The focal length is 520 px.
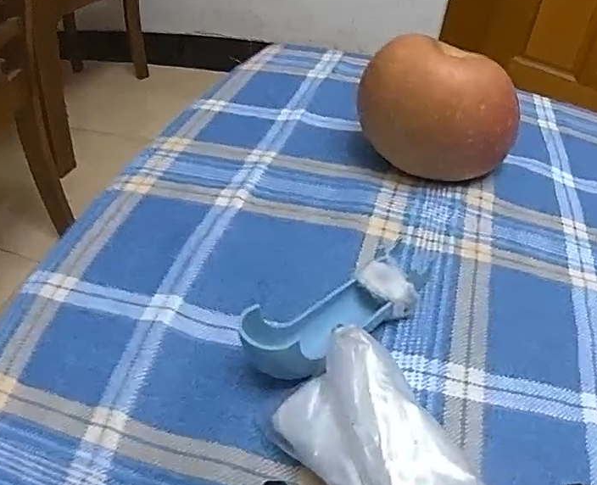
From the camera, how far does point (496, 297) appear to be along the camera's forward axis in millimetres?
184

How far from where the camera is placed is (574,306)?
0.181 m

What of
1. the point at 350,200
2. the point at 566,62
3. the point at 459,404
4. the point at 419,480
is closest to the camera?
the point at 419,480

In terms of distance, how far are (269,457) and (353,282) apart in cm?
6.5

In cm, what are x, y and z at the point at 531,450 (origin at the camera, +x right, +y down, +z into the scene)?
(6.8, 6.1, 13.4)

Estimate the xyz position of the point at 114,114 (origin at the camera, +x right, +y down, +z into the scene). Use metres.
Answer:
(-0.589, -0.415, 1.543)

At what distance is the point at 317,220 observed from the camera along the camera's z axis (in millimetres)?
215

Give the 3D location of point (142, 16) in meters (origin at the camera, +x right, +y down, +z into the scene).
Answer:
(-0.586, -0.814, 1.688)

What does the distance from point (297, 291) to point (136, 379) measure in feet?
0.209

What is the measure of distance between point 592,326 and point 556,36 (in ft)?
5.274

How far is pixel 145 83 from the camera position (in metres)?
1.716

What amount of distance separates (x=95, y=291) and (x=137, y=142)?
1314mm

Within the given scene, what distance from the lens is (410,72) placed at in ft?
0.691

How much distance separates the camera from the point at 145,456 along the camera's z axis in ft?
0.443

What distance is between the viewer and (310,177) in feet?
0.785

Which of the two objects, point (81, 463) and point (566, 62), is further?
point (566, 62)

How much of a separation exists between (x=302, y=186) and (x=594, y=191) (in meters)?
0.155

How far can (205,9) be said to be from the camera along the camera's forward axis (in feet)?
5.285

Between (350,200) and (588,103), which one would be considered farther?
(588,103)

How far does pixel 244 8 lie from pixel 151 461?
1.656m

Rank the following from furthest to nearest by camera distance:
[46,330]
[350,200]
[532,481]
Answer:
1. [350,200]
2. [46,330]
3. [532,481]

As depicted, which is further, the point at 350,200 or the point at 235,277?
the point at 350,200

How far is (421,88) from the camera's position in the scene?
209 millimetres
